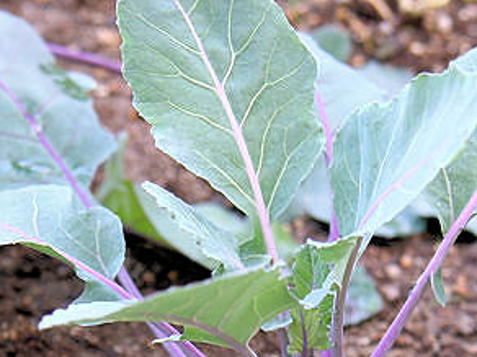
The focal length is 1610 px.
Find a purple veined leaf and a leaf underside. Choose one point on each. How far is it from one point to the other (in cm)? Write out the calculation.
Purple veined leaf: at (219, 74), depth ~ 67.3 cm
Leaf underside: at (195, 305), depth ~ 57.1 cm
Offset in the image plane ~ 9.5 cm
Depth offset = 67.3 - 57.1 = 10.2 cm
Total distance = sqrt(offset in the image plane**2 + depth offset**2) = sqrt(9.5**2 + 10.2**2) = 13.9 cm
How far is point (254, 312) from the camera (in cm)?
59.6
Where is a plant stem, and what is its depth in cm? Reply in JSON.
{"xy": [342, 321], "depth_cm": 64.1}
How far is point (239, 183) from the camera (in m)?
0.678
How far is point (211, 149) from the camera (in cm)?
67.5
